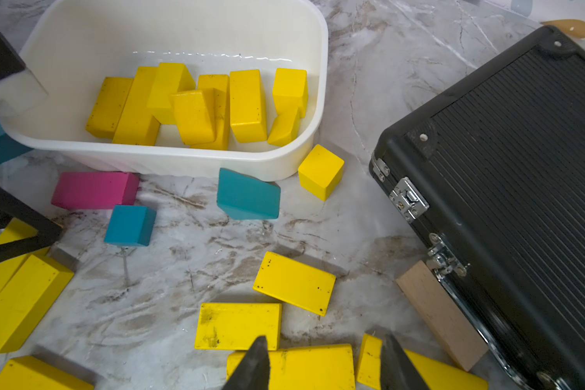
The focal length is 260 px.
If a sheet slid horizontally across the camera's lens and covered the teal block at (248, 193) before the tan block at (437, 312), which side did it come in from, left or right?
left
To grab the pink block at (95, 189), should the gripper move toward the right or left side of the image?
left
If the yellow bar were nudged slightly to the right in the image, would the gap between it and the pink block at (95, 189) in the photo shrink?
no
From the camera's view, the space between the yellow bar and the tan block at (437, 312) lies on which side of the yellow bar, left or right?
right
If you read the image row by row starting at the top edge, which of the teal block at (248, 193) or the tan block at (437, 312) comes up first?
the teal block
